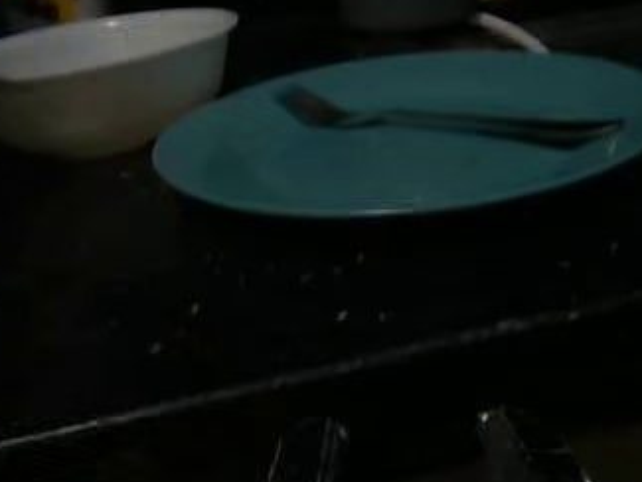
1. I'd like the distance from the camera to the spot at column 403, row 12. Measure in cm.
65.5 centimetres.
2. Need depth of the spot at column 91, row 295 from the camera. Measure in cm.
28.7 centimetres.
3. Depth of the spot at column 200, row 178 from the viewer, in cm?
33.9 centimetres.
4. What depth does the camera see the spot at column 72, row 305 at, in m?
0.283 metres.
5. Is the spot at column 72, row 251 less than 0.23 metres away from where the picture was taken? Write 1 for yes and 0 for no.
0
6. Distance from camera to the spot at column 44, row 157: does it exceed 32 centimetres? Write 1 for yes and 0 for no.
1
